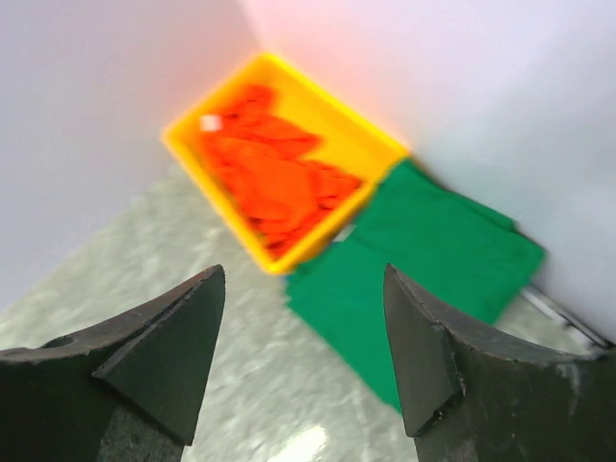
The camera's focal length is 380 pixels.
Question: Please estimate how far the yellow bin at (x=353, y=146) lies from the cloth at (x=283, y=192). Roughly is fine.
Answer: 14 cm

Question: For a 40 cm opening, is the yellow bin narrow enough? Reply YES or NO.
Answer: YES

